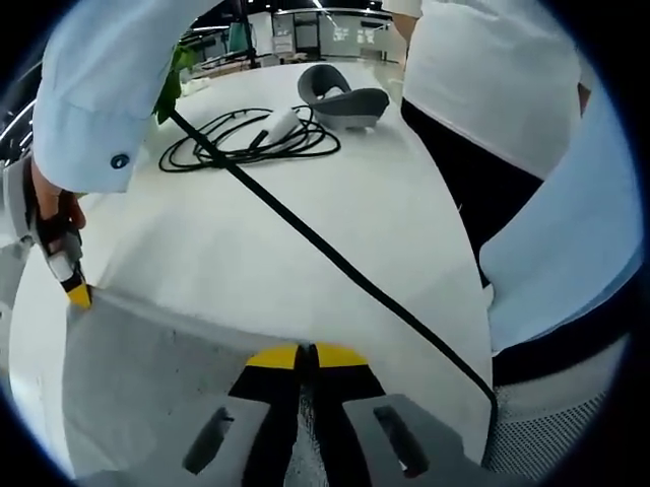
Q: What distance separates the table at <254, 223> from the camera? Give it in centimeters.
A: 19.9 centimeters
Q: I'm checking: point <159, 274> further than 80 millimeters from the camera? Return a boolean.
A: true
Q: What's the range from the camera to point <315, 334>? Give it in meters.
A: 0.140 meters
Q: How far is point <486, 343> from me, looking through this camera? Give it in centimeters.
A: 12.3 centimeters
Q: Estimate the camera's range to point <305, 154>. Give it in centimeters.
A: 25.8 centimeters
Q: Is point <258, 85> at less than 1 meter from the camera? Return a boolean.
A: true
